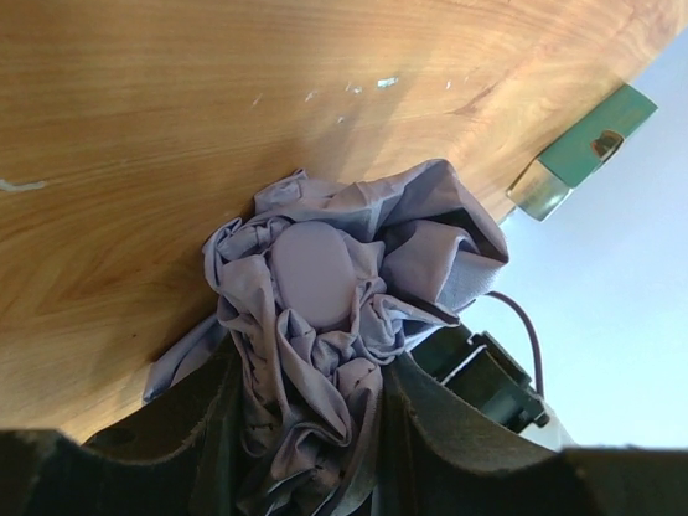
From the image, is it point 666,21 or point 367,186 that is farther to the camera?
point 666,21

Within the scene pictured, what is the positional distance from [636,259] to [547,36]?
578 millimetres

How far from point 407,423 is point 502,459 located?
0.019 meters

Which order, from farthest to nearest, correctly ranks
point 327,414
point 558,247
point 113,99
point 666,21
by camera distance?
1. point 558,247
2. point 666,21
3. point 327,414
4. point 113,99

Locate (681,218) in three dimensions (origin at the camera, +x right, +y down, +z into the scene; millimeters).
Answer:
(392, -45, 641)

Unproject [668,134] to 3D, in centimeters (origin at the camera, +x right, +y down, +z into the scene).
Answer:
(36.7, -13.9, 62.2)

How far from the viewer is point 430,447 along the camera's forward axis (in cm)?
6.7

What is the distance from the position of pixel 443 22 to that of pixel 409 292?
0.189 feet

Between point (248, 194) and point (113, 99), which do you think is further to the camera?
point (248, 194)

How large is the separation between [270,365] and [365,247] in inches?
1.29

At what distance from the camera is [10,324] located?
0.260 feet

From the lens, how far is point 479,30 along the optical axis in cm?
13.5

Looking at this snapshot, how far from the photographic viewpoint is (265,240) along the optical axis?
0.113 m

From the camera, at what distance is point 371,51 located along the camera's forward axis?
0.102 m

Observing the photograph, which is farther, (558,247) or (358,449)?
(558,247)

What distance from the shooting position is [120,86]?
0.201 feet

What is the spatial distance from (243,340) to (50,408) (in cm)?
4.7

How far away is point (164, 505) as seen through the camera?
0.048m

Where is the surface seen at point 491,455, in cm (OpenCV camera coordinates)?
(1.8, 2.4, 6.6)

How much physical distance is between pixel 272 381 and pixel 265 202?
37mm

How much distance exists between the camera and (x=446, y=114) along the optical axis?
170mm

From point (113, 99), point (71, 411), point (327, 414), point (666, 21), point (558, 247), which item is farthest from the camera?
point (558, 247)

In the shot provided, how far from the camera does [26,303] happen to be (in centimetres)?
7.8
